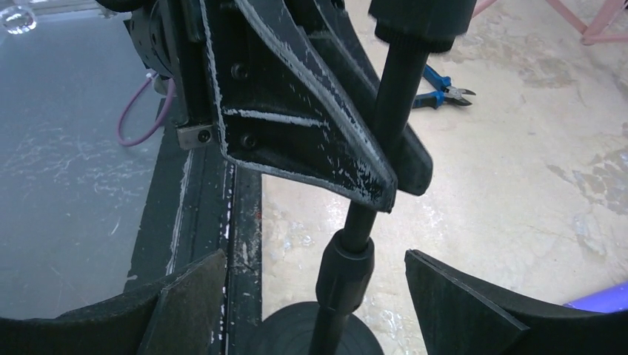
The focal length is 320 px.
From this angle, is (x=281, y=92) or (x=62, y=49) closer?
(x=281, y=92)

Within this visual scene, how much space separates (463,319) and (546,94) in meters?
0.515

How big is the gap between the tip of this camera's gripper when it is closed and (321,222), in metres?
0.237

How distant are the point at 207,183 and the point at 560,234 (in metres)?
0.425

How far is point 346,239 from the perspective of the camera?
134 millimetres

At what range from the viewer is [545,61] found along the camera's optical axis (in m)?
0.515

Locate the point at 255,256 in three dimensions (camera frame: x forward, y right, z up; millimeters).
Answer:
(375, -75, -88)

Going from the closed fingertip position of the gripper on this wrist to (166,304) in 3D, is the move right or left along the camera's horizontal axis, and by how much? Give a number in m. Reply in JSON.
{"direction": "left", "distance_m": 0.040}

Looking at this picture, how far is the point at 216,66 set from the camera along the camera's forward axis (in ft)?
0.416

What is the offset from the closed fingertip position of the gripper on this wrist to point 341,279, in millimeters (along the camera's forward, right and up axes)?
(-7, 12, -6)

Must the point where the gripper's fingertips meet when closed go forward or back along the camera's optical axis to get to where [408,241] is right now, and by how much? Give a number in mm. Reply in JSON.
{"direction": "forward", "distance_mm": 214}

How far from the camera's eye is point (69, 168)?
1.489 feet

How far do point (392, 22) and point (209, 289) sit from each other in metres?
0.109

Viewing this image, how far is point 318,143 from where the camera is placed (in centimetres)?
11.8

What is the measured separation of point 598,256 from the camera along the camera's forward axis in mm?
334

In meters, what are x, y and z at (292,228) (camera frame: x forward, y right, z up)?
(0.382, -0.032, -0.055)

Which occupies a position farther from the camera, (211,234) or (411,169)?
(211,234)

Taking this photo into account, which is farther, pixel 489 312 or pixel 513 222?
pixel 513 222

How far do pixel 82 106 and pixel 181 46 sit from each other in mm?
530

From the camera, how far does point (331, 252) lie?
139 millimetres

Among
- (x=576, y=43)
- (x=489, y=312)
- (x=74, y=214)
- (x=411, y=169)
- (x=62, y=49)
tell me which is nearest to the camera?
(x=489, y=312)

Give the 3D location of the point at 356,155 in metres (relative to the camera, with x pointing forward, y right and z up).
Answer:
(0.105, 0.012, 0.008)

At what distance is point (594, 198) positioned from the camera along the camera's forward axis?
371mm

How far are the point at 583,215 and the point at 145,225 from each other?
51.4cm

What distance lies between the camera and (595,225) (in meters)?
0.353

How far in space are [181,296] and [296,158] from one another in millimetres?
65

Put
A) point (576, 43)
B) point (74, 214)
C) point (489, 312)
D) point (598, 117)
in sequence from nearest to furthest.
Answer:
point (489, 312)
point (74, 214)
point (598, 117)
point (576, 43)
